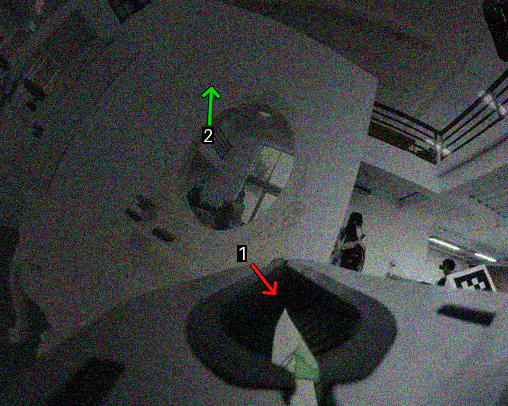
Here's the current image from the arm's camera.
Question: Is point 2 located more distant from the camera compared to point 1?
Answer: Yep.

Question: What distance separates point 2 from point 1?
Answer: 39 in.

